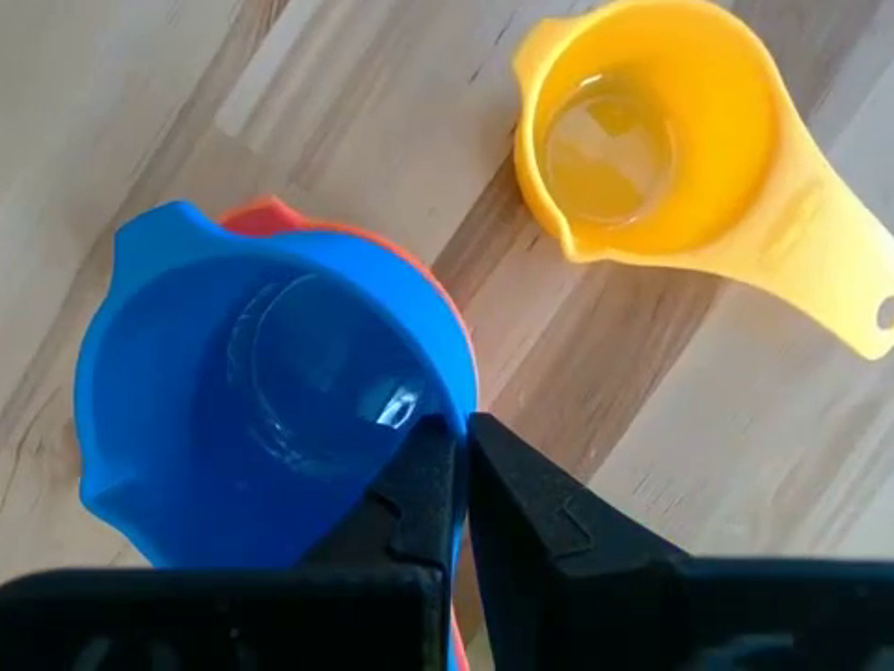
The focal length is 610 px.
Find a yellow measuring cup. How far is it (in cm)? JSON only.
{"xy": [678, 178], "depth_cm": 19.5}
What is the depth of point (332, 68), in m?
0.199
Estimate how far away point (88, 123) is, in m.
0.200
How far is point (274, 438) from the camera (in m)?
0.139
